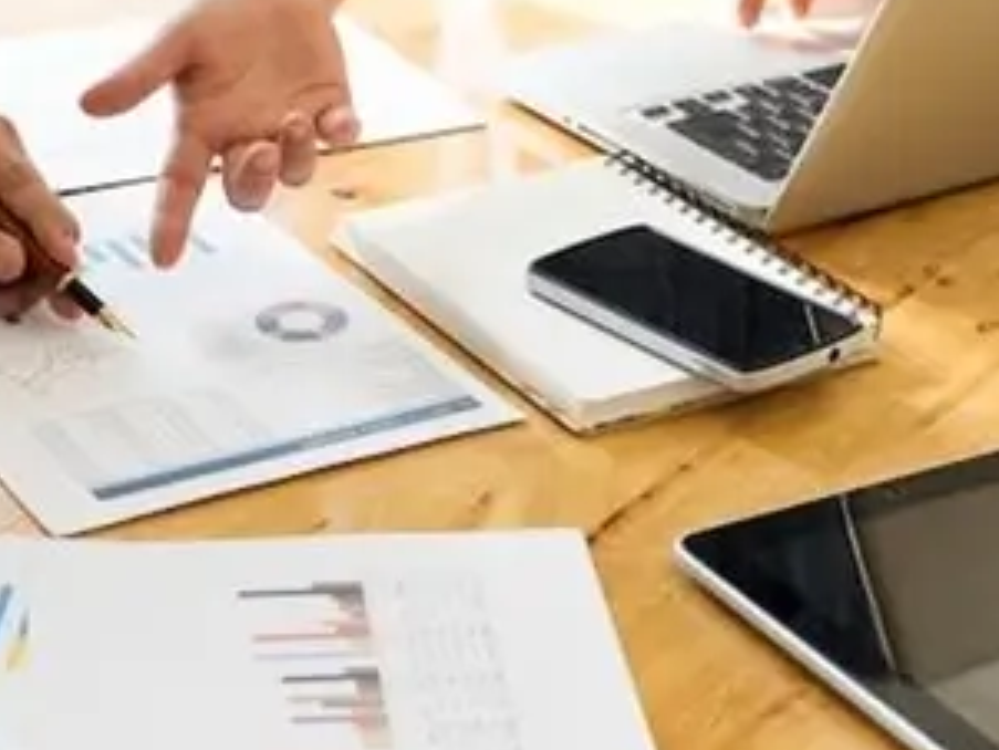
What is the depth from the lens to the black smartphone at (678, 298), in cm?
113.5
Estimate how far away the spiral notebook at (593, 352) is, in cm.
119.6
